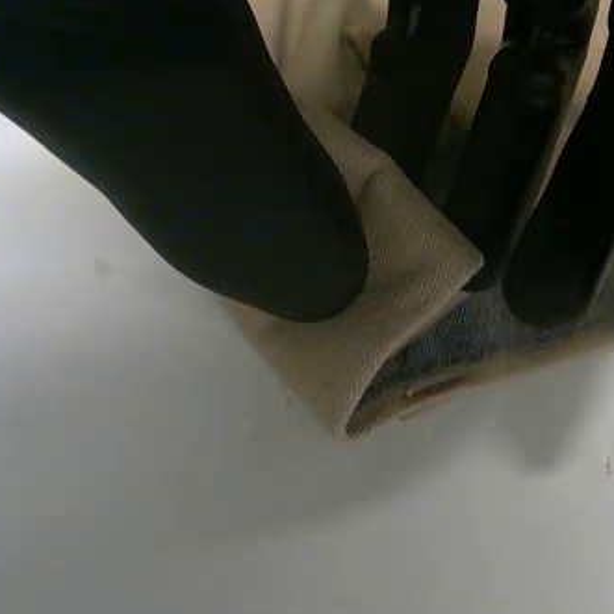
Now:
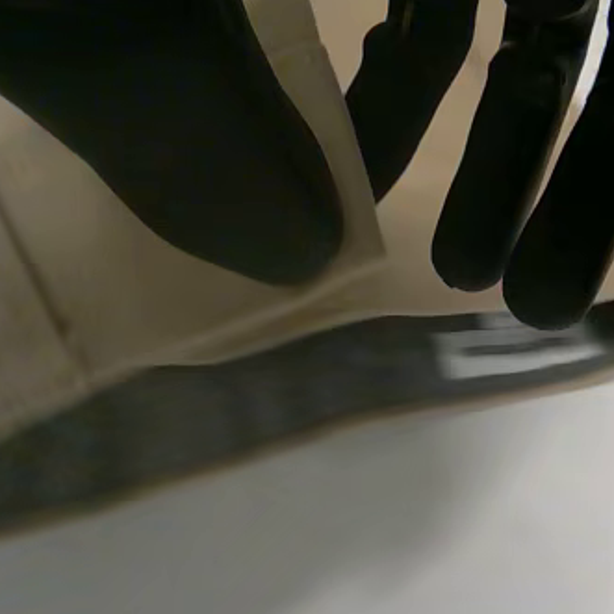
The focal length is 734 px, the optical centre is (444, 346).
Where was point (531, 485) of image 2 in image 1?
out of view
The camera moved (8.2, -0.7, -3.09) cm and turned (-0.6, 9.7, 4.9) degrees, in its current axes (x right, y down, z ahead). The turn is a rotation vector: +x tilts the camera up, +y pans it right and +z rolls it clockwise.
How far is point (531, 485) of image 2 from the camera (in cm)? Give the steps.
Match in image 1: out of view, so can't triangulate
Depth ≈ 24.2 cm
